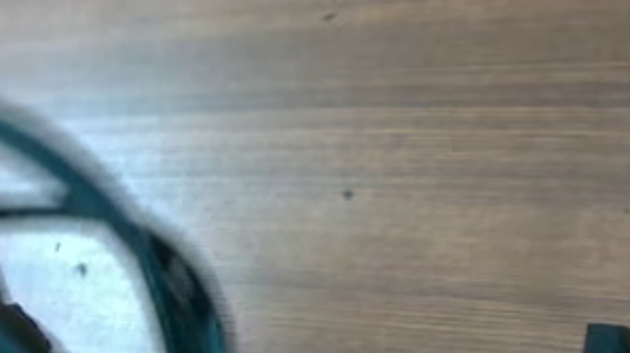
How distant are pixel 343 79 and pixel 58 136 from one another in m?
0.192

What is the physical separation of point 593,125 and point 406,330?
0.451ft

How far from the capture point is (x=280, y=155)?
0.390 metres

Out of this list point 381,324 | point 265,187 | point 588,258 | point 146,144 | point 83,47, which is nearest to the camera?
point 588,258

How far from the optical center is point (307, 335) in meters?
0.357

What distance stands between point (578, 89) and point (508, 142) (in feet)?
0.147

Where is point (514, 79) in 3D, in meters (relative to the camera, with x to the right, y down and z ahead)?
(0.106, -0.052, 0.361)

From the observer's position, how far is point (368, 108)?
382mm

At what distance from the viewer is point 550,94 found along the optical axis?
0.353 metres

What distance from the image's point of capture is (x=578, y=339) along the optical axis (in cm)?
31.9

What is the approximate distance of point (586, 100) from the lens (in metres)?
0.346

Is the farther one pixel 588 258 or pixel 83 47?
pixel 83 47

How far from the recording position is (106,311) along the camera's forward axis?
39.6cm

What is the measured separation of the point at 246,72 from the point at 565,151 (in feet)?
0.614

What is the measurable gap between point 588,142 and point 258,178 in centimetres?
17.5

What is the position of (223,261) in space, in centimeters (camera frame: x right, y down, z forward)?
(-5.0, 4.5, 38.3)

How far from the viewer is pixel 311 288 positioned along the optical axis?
36.3 centimetres

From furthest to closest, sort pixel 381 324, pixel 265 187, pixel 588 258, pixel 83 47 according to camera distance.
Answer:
pixel 83 47
pixel 265 187
pixel 381 324
pixel 588 258

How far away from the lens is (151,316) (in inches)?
15.20

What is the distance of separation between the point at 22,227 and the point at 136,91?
4.30 inches

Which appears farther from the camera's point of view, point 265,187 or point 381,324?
point 265,187

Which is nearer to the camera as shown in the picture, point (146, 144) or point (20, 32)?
point (146, 144)

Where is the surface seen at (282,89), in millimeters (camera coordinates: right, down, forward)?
(-19, -52, 401)
